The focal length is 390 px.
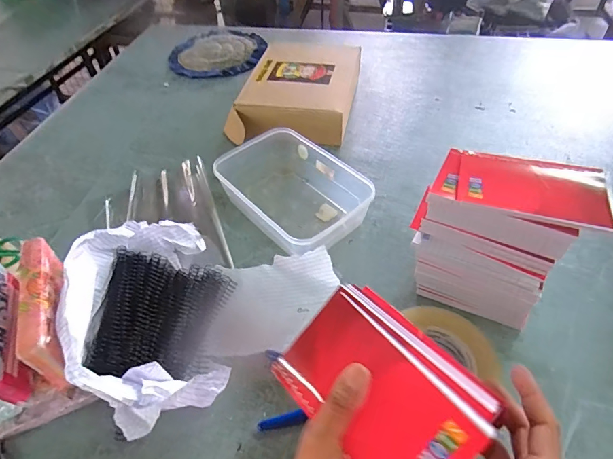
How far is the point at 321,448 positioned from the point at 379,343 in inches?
3.00

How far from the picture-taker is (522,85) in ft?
2.865

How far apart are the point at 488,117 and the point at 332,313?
678 millimetres

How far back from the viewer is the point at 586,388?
0.428 meters

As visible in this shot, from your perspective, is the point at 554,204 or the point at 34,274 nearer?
the point at 554,204

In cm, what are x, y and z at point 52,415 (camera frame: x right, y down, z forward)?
(-28.0, 20.6, 42.4)

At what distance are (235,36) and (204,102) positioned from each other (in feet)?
1.211

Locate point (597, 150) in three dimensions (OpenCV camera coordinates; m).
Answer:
(0.524, -0.142, 0.693)

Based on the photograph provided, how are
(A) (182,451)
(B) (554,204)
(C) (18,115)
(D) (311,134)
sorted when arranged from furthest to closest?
(C) (18,115)
(D) (311,134)
(A) (182,451)
(B) (554,204)

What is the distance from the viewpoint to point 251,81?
0.781 meters

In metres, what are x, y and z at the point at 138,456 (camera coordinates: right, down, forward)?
(-0.177, 0.241, 0.408)

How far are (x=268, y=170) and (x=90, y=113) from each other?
450mm

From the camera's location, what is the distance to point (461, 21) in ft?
7.829

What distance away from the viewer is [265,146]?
654 mm

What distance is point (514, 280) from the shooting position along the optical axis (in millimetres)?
398

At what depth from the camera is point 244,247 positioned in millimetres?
578

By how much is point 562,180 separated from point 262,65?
2.139 ft

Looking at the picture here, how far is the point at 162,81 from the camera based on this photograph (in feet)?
3.085

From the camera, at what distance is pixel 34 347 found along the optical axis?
1.243 feet

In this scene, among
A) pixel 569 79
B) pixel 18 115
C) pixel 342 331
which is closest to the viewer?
pixel 342 331

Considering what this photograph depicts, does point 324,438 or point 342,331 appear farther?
point 342,331

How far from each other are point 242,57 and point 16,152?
564mm

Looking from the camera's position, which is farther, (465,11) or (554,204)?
(465,11)
